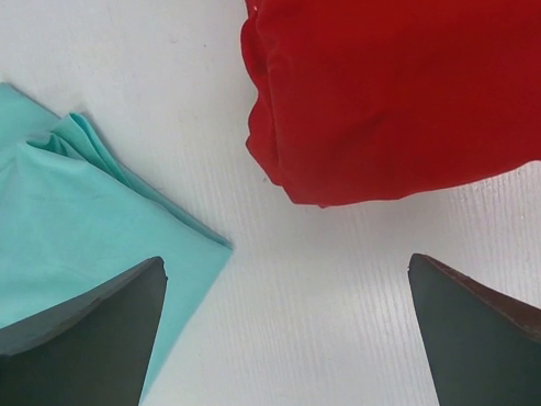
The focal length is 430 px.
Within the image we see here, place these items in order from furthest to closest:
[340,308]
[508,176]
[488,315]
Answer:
[340,308] → [508,176] → [488,315]

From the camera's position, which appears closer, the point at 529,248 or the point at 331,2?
the point at 331,2

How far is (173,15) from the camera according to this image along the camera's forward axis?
300mm

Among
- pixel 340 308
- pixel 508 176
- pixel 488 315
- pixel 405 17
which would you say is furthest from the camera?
pixel 340 308

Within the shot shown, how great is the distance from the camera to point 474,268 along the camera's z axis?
0.865ft

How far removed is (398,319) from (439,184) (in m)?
0.106

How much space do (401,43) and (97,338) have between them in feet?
0.625

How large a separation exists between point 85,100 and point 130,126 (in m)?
0.043

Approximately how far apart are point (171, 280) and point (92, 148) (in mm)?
115

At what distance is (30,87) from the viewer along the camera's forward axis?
0.344 metres

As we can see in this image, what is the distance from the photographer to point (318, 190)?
24.3cm

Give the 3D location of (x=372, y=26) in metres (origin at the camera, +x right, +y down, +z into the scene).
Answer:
(0.051, -0.088, 0.214)

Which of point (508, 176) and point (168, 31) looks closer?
point (508, 176)

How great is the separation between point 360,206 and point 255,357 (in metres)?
0.139

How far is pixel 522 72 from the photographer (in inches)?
7.81

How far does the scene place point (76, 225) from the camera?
1.031ft

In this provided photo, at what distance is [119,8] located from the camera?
311 millimetres

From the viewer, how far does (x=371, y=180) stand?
0.233m

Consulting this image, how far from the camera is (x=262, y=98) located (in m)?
0.244

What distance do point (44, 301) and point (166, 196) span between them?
131mm

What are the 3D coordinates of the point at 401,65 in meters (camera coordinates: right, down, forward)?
(0.066, -0.070, 0.216)

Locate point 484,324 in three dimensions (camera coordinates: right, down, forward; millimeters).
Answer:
(47, 27, 90)

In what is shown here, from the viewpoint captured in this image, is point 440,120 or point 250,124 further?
point 250,124
